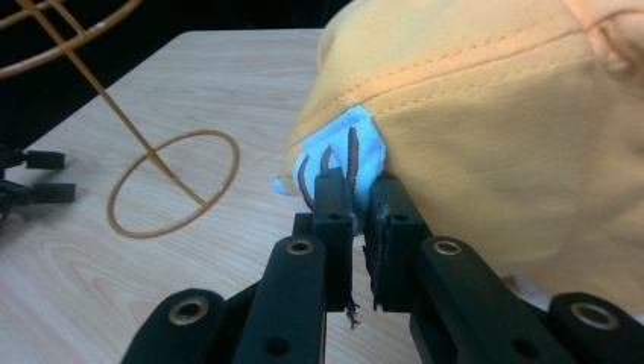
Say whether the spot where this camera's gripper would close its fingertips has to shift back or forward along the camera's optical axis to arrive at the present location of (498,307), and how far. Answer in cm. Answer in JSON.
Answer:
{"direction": "back", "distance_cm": 5.8}

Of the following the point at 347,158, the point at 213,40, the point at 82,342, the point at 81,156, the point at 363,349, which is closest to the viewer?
the point at 347,158

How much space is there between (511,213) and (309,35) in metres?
0.501

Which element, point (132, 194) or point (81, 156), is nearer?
point (132, 194)

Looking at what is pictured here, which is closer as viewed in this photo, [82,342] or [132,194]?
[82,342]

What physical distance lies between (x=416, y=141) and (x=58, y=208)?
46.0cm

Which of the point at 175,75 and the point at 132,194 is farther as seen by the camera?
the point at 175,75

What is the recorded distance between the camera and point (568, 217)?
0.133 m

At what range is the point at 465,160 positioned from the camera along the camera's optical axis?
0.335 feet

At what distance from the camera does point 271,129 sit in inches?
15.50

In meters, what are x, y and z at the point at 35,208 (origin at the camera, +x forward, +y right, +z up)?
(0.409, -0.357, -0.034)

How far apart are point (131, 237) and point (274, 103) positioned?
22.8cm

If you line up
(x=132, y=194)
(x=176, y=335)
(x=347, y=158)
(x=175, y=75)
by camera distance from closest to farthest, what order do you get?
(x=176, y=335) < (x=347, y=158) < (x=132, y=194) < (x=175, y=75)

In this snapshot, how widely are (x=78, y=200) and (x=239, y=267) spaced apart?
0.861 feet

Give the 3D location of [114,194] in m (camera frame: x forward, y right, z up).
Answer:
(0.385, -0.243, -0.016)

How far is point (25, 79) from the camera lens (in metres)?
0.867

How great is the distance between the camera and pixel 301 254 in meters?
0.070

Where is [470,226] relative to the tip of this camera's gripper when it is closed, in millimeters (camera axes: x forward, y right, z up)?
(11, 47, -10)

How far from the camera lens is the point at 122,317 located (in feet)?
0.888

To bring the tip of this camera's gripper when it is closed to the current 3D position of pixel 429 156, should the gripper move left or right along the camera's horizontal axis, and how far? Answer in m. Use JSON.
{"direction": "right", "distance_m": 0.025}

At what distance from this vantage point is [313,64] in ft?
1.555

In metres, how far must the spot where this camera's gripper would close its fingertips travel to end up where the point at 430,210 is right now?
0.031

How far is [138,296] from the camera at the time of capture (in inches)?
11.05

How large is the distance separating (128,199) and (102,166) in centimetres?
10.3

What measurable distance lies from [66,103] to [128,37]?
1.007 feet

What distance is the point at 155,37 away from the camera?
3.798 feet

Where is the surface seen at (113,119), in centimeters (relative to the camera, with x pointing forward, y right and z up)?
(52.2, -33.1, 10.0)
